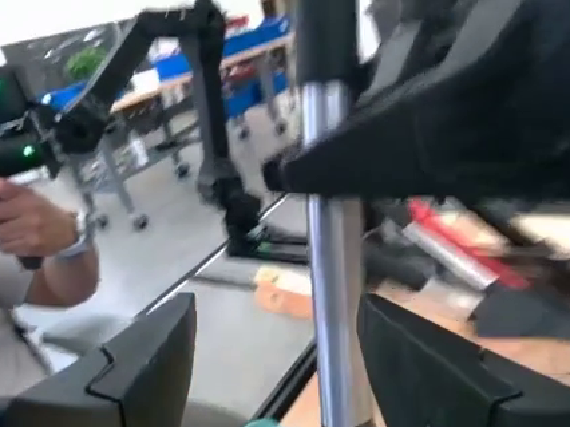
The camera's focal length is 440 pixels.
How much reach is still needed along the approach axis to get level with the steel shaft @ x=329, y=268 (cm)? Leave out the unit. 2.3
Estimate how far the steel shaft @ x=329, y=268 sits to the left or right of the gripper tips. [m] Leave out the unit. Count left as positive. -0.017
